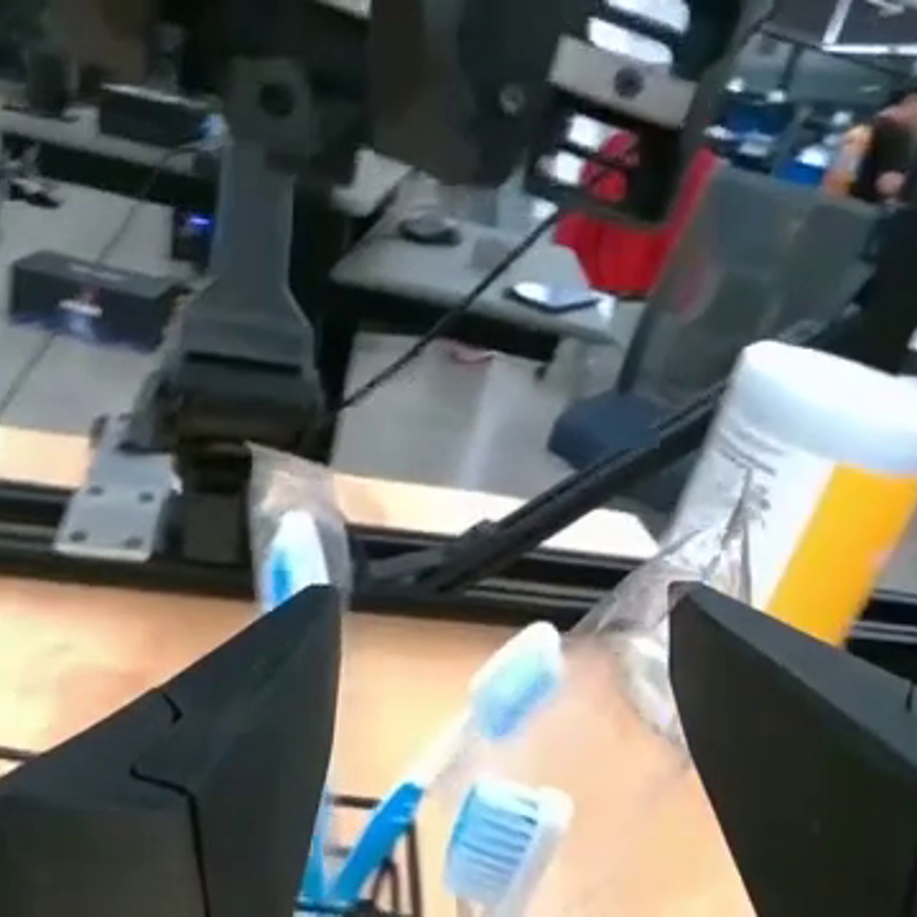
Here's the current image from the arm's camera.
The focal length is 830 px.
Which side of the image centre has room free of the yellow-and-white roll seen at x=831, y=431, right or left?

Left.

If the yellow-and-white roll were knocked straight sideways toward the closer of the photo's left and right edges, which edge would it head for, right or left?

Right.

